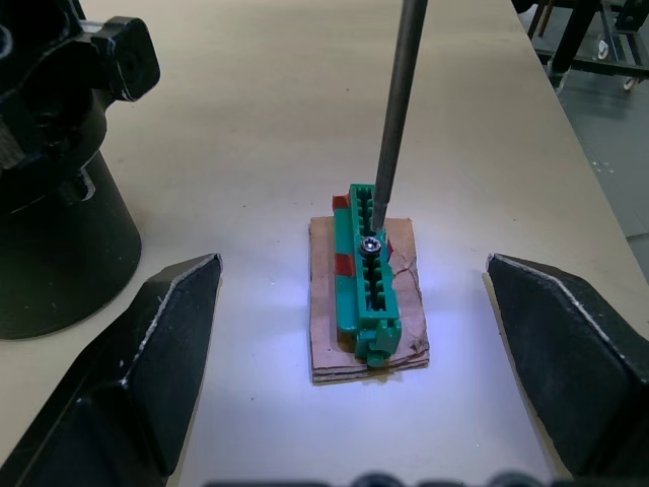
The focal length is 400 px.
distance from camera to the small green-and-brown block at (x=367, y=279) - 9.5 cm
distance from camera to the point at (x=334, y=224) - 11.7 cm
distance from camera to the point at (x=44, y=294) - 8.9 cm
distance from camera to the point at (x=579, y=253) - 11.4 cm
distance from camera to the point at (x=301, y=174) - 13.6 cm
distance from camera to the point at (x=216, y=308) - 10.2 cm
